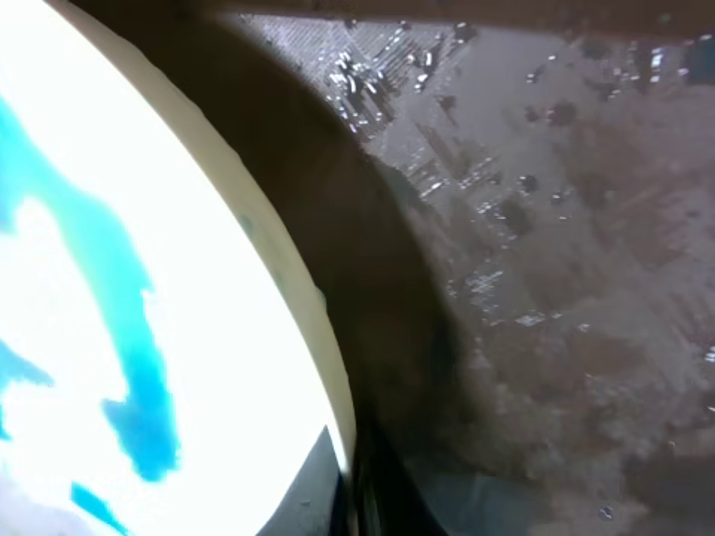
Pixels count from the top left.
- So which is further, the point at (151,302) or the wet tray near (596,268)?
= point at (151,302)
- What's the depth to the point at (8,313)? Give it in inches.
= 4.9
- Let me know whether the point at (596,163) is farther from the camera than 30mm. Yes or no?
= yes
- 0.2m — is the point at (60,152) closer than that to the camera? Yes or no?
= yes
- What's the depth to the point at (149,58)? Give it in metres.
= 0.082
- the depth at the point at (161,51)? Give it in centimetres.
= 8.1
